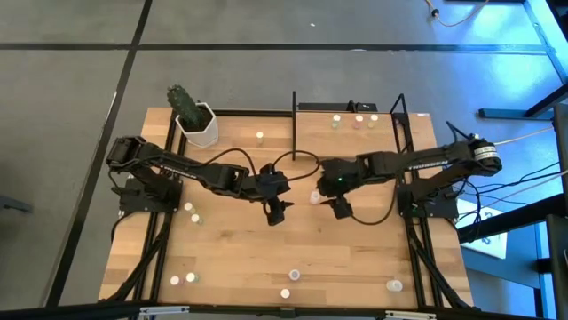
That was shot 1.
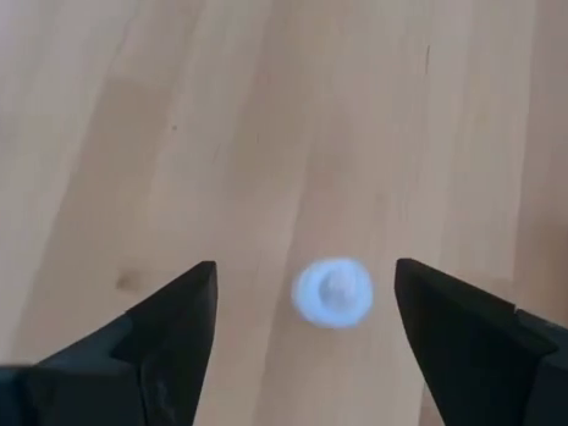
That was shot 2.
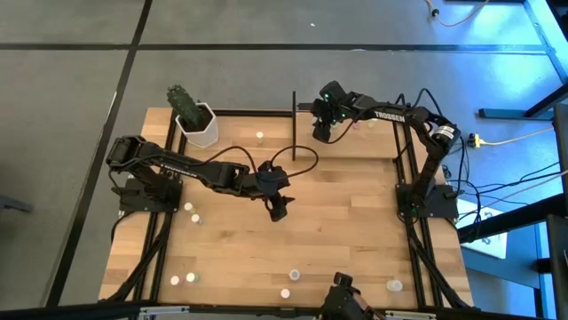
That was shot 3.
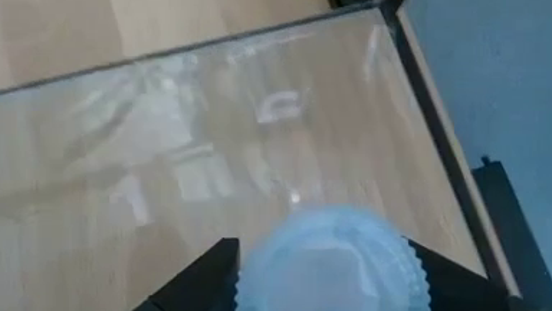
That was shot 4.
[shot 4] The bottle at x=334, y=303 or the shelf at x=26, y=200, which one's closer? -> The bottle
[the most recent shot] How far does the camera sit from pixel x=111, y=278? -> 0.140 m
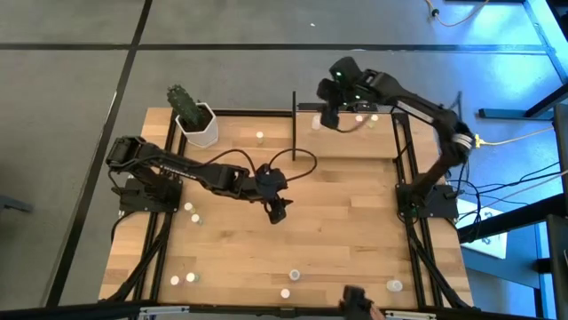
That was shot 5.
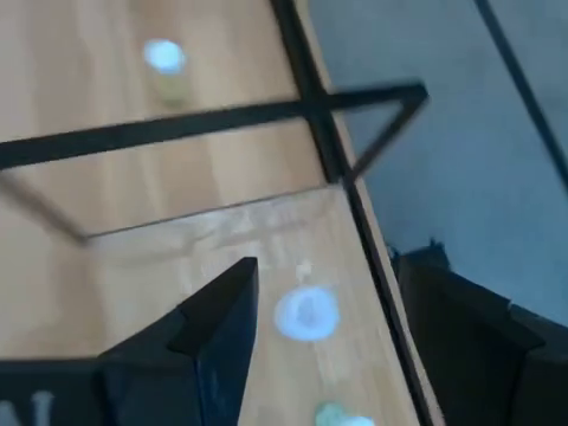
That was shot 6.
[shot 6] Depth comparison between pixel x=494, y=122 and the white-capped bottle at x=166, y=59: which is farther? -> Pixel x=494, y=122
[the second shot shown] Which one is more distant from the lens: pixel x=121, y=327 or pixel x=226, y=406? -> Pixel x=226, y=406
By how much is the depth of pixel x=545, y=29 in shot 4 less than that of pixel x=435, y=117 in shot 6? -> 0.187 m
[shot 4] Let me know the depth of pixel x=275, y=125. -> 0.162 m
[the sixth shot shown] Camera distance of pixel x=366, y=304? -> 0.290 m
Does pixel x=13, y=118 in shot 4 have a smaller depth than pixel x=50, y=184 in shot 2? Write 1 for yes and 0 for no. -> 1
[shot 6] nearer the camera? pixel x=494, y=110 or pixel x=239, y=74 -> Pixel x=239, y=74
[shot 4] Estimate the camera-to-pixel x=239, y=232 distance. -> 0.150 m
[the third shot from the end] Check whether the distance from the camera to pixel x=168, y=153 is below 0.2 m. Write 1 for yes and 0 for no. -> 1
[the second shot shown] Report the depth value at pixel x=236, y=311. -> 0.232 m
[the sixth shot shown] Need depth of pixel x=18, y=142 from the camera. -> 0.150 m
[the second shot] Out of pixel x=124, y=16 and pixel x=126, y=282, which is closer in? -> Pixel x=126, y=282
